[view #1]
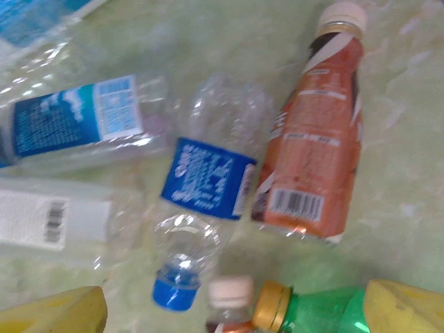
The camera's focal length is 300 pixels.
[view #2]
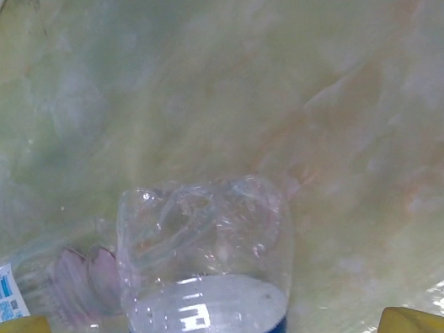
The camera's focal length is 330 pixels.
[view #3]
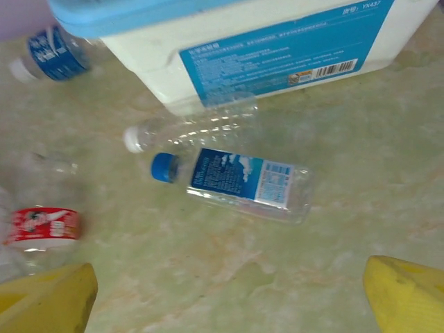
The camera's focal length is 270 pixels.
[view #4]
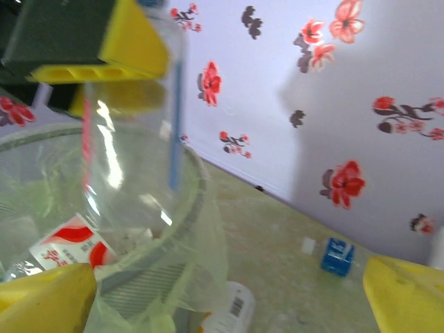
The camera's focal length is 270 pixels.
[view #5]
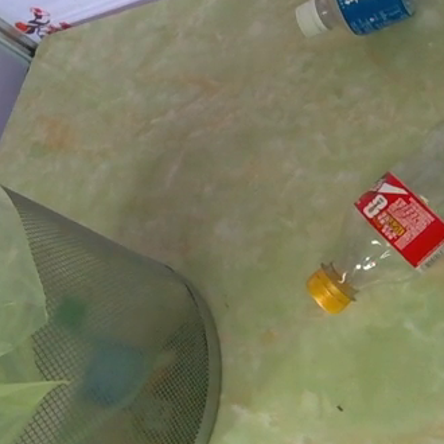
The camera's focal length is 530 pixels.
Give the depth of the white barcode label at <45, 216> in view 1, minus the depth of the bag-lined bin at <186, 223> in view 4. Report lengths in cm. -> -3.1 cm.
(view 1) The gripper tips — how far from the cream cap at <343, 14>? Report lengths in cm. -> 19.8 cm.
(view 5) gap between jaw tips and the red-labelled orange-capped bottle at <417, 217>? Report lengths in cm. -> 25.0 cm.
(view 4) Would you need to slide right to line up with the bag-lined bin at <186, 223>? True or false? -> False.
